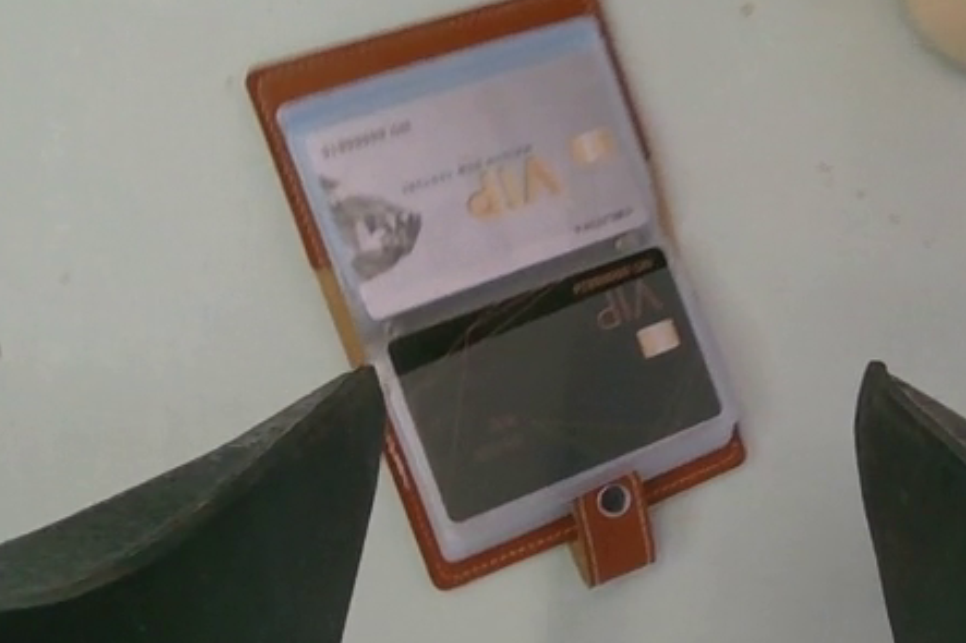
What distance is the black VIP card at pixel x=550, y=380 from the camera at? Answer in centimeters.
26.9 cm

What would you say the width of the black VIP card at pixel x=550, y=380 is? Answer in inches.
2.1 in

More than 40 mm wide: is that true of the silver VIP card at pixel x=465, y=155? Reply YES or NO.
YES

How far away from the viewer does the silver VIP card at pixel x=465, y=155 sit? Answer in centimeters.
26.6 cm

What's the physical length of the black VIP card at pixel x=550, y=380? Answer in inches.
3.3 in

